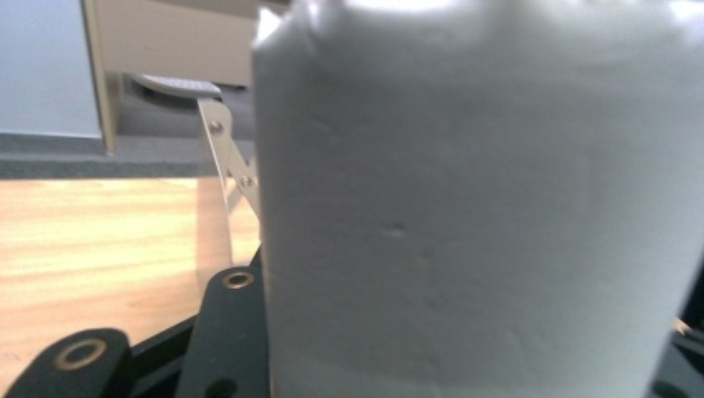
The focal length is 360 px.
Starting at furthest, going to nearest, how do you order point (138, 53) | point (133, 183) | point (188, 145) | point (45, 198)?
1. point (188, 145)
2. point (138, 53)
3. point (133, 183)
4. point (45, 198)

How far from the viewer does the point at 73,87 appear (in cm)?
116.9

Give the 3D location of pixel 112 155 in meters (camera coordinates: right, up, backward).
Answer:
(-0.905, 0.167, -1.347)

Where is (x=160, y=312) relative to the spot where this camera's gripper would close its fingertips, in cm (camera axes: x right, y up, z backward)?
(-17.0, -8.7, -18.6)

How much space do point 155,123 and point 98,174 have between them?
423mm

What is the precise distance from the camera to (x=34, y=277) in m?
0.293

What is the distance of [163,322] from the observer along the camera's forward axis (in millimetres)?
294

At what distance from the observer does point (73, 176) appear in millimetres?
1220

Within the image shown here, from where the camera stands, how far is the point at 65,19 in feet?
3.465

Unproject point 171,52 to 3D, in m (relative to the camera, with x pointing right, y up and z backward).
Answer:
(-0.638, 0.521, -1.265)

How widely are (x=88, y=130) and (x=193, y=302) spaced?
128.3cm

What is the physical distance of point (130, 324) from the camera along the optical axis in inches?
11.22

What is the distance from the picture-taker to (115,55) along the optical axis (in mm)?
1204

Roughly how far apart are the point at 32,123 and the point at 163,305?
1.307 metres

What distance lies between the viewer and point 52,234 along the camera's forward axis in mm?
329

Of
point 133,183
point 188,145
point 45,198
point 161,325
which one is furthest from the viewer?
point 188,145

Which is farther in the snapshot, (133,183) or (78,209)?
(133,183)

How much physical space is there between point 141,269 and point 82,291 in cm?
4.6

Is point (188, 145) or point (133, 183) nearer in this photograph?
point (133, 183)

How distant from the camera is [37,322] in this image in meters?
0.267

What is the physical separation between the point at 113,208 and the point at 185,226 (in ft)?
0.245

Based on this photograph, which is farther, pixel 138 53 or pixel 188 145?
pixel 188 145

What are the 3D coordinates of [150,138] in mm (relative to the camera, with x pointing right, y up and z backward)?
(-846, 255, -1501)

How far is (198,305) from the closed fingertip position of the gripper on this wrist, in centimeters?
26.2

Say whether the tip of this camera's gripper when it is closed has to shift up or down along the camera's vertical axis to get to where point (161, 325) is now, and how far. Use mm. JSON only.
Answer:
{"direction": "down", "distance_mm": 96}

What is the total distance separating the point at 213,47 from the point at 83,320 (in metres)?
1.250
